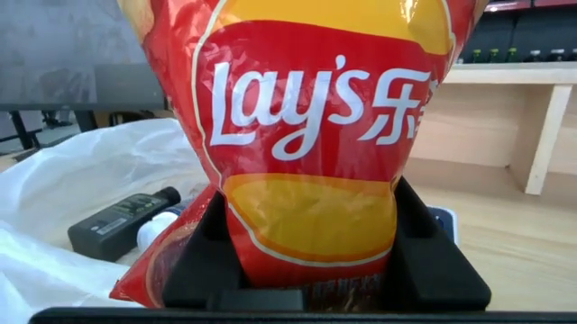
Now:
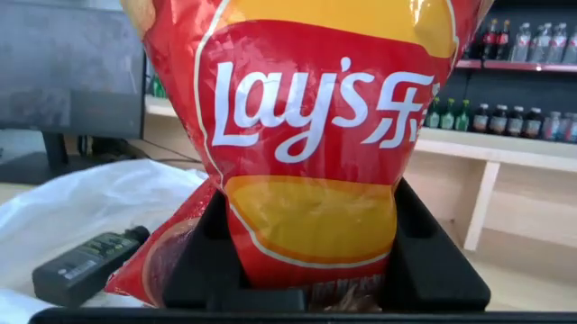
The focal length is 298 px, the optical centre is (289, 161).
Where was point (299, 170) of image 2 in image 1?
moved
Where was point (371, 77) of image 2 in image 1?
moved
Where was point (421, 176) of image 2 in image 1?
[469, 117]
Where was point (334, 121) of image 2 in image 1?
moved
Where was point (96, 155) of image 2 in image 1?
hidden
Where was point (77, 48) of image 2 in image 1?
[95, 21]
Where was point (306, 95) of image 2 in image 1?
moved
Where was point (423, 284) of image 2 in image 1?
on the gripper
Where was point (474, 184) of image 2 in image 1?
[536, 118]
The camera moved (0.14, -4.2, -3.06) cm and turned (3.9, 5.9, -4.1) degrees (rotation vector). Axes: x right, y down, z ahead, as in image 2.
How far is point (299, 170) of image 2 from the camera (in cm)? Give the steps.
Same point in image 1: it moved, so can't triangulate
Depth by eye ~ 6.6 cm
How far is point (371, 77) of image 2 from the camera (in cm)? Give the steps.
Same point in image 1: it moved, so can't triangulate
Depth by eye ~ 6.2 cm
